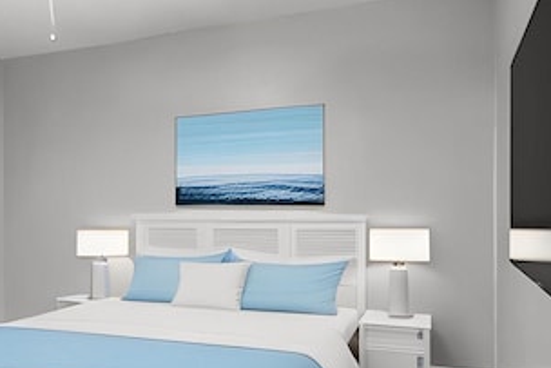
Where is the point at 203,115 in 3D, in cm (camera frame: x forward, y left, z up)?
(471, 60, 56)

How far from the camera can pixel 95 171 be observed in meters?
5.05

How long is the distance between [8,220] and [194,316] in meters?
2.95

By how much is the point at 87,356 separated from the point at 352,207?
247cm

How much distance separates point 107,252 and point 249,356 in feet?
8.69

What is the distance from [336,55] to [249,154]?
1.00 metres

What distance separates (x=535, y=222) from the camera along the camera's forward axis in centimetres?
189

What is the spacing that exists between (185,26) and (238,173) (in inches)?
50.7

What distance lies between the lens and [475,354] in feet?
13.0

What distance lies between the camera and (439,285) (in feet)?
13.4

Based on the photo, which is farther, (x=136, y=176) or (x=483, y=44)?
(x=136, y=176)

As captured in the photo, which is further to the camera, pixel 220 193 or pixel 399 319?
pixel 220 193

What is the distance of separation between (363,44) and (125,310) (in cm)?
256

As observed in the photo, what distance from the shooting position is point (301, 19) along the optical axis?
4.51 m

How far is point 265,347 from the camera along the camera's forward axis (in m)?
2.60

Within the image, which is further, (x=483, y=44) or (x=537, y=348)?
(x=483, y=44)

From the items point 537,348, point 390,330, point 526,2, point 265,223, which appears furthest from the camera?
point 265,223

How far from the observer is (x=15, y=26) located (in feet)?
14.9

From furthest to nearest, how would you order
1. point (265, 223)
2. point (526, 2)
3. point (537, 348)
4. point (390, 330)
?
point (265, 223) > point (390, 330) > point (526, 2) > point (537, 348)

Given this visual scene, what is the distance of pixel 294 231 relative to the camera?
4323 millimetres

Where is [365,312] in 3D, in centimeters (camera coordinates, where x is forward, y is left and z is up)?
(402, -62, -91)

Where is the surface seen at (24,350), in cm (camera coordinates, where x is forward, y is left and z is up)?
(236, 110, -73)

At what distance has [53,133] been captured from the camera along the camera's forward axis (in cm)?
524
